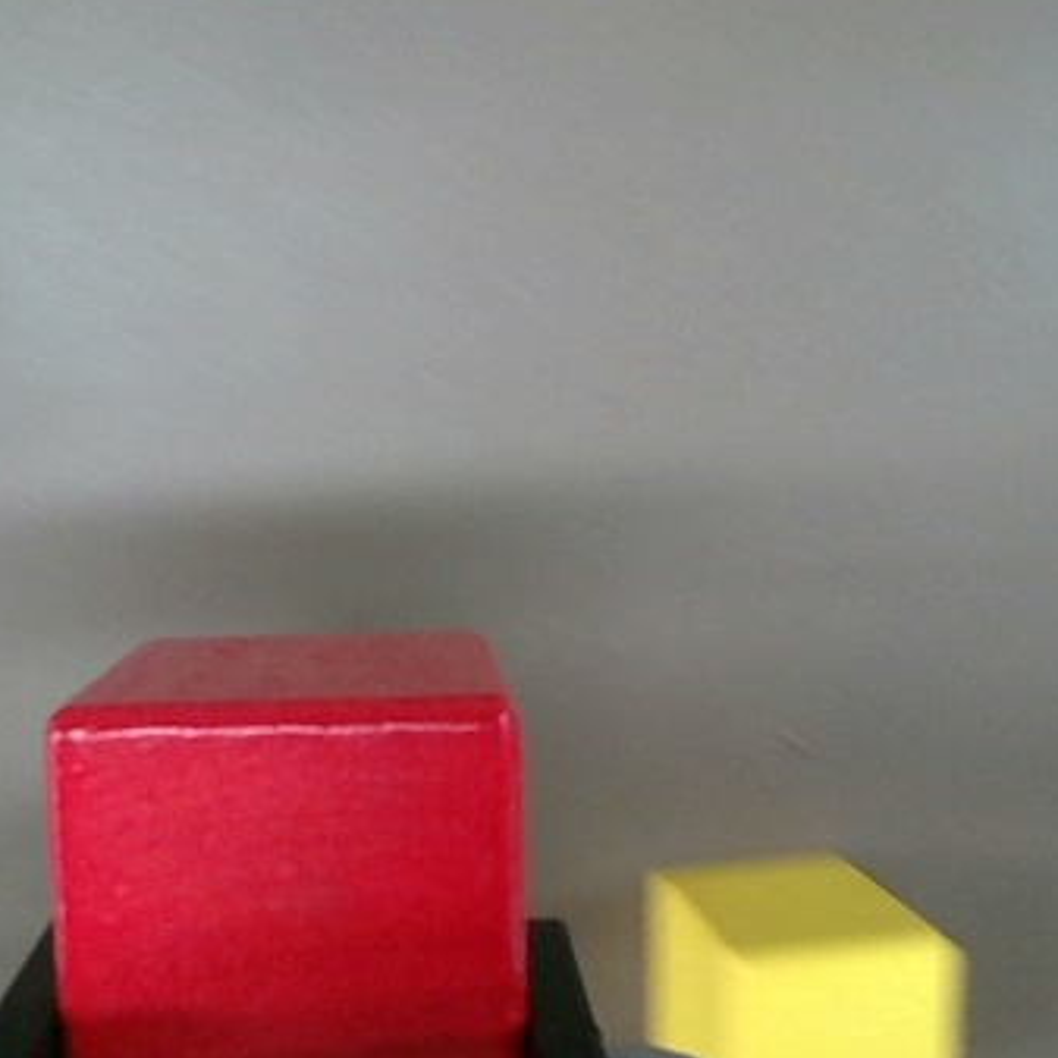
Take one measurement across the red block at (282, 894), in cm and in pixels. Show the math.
Real size ≈ 5.0 cm
Edge pixels: (57, 901), (521, 887)
Size in the image = √((521 - 57)² + (901 - 887)²) = 464 px
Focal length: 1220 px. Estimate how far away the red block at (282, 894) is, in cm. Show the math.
Depth = focal length · real size / size in the image = 1220 · 5.0 / 464 = 13.1 cm
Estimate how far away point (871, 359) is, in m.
0.283
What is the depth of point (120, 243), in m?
0.258
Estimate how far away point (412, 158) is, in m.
0.264
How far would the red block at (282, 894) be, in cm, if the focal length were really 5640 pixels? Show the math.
Depth = focal length · real size / size in the image = 5640 · 5.0 / 464 = 60.8 cm
